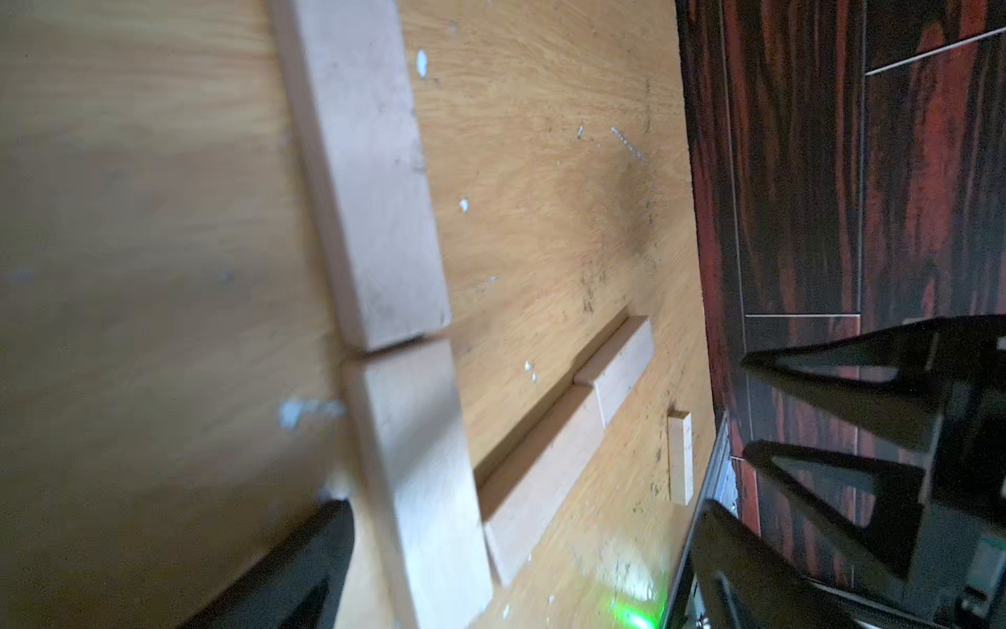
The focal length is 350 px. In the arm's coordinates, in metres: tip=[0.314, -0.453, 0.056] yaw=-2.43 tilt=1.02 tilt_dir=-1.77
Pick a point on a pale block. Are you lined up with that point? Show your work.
Pale block: at (400, 385)
Where the gripper would land, going straight down: (449, 494)
Offset right in the image ≈ -0.020 m
Offset up in the image ≈ 0.034 m
Image right, in the arm's axes = (cos(yaw), sin(yaw)) = (cos(-2.43), sin(-2.43)) = (-0.757, -0.653)
Image up, in the arm's axes = (-sin(yaw), cos(yaw)) = (0.653, -0.757)
Move = offset right * image right + offset up * image up = -0.020 * (-0.757, -0.653) + 0.034 * (0.653, -0.757) = (0.037, -0.013) m
Target = tip + move = (0.314, -0.453) + (0.037, -0.013) = (0.351, -0.466) m
Distance to move = sqrt(0.037^2 + (-0.013)^2) = 0.039 m
Lined up (within 0.02 m)? 0.039 >= 0.02, so no
